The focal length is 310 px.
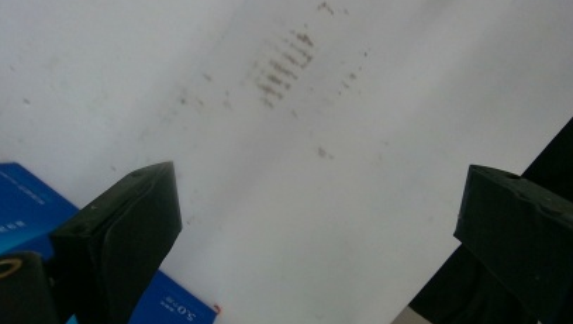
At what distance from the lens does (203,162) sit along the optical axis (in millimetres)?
290

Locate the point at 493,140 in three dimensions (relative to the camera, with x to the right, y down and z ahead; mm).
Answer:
(194, -20, 284)

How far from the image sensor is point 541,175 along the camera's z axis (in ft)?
1.24

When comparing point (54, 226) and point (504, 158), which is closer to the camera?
point (54, 226)

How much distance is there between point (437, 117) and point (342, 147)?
9.2 centimetres

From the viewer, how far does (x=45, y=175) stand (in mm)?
294

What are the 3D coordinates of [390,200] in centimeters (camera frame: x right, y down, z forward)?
(10.0, 3.7, 29.1)

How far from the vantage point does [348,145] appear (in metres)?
0.29

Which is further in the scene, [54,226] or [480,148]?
[480,148]

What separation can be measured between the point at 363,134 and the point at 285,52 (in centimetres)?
10.4

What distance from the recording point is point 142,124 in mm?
287

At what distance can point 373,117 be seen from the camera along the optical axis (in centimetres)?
28.4

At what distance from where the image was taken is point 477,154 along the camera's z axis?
0.29m

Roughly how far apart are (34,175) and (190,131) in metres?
0.16

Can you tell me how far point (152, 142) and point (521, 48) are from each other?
1.151 feet

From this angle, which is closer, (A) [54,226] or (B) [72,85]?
(A) [54,226]

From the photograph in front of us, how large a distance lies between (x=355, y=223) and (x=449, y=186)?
96 millimetres

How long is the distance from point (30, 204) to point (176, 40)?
0.623ft

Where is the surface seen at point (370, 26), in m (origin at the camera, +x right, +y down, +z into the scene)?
(0.076, -0.123, 0.276)

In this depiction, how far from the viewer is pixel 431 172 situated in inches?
11.34

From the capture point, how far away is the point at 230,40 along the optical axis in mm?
279
